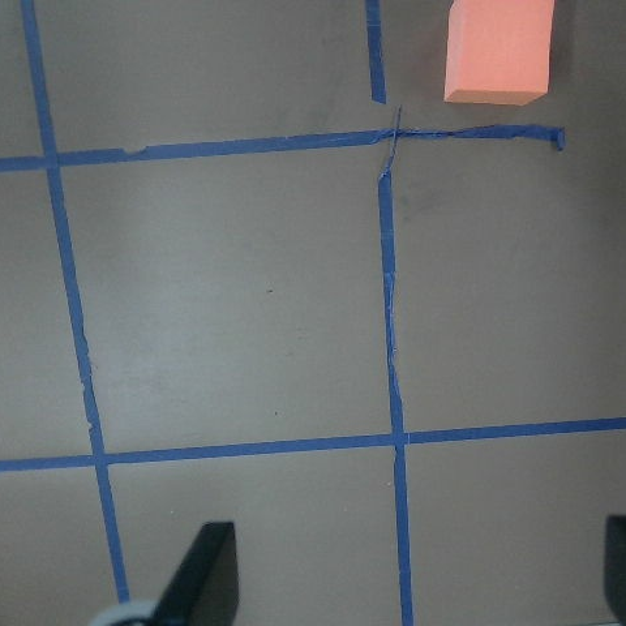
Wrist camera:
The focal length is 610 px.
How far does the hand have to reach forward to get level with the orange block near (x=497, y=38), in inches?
9.7 inches

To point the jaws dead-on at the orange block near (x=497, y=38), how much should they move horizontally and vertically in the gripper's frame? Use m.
Right by 0.065 metres, up by 0.208 metres

